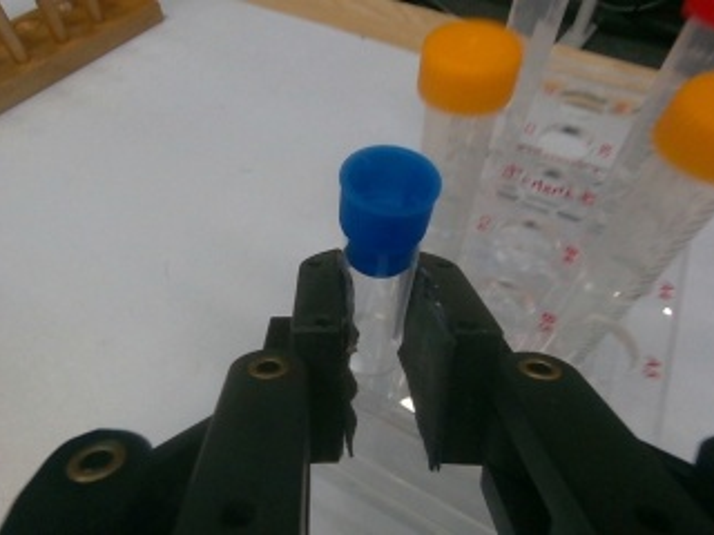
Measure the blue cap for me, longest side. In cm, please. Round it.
2 centimeters.
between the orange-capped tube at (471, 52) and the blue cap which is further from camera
The orange-capped tube.
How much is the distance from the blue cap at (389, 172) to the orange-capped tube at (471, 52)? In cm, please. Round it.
5 centimeters.
